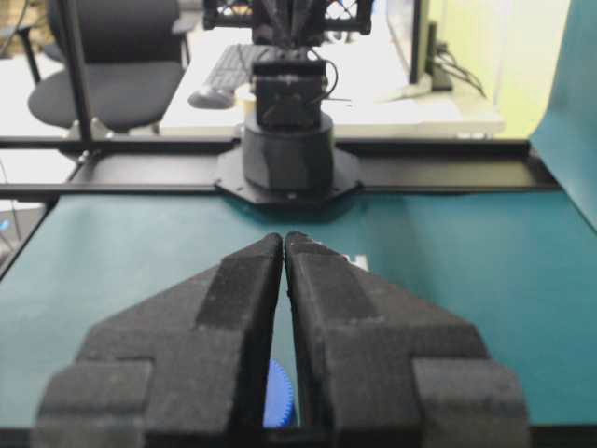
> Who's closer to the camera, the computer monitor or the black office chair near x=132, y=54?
The computer monitor.
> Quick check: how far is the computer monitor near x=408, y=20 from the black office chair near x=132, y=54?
125.6 centimeters.
